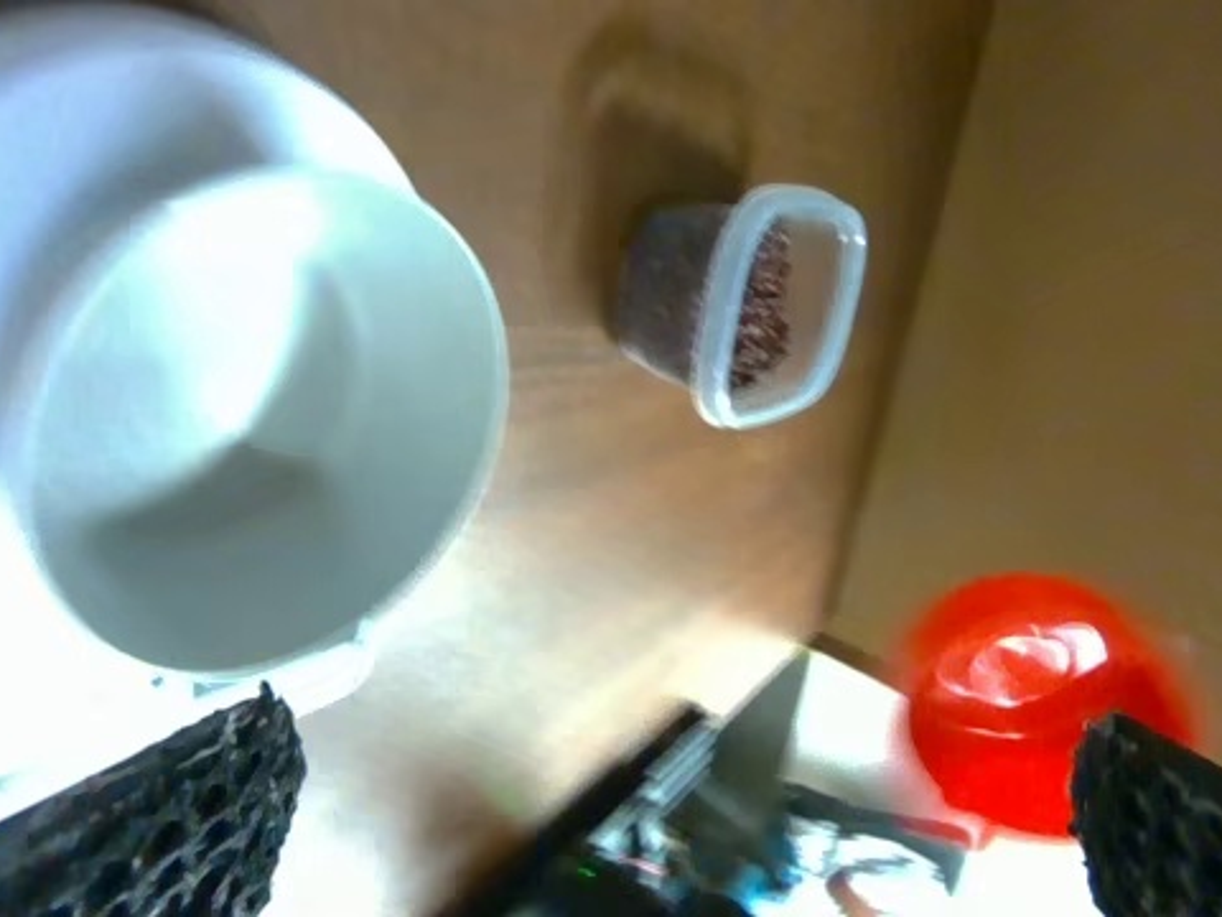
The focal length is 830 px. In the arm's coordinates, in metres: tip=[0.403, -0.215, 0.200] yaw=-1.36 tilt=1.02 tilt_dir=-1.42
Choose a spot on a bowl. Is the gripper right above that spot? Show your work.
Bowl: pixel (250, 429)
Spot straight below the gripper: (18, 407)
Offset right in the picture ~ 0.047 m
Offset up in the picture ~ -0.025 m
Picture right, in the arm's axes = (cos(yaw), sin(yaw)) = (cos(-1.36), sin(-1.36)) = (0.209, -0.978)
Picture up, in the arm's axes = (-sin(yaw), cos(yaw)) = (0.978, 0.209)
Move = offset right * picture right + offset up * picture up = 0.047 * (0.209, -0.978) + (-0.025) * (0.978, 0.209) = (-0.015, -0.051) m
Target = tip + move = (0.403, -0.215) + (-0.015, -0.051) = (0.388, -0.266) m
Distance to move = sqrt((-0.015)**2 + (-0.051)**2) = 0.053 m
Lined up (within 0.02 m)? 0.053 >= 0.02, so no
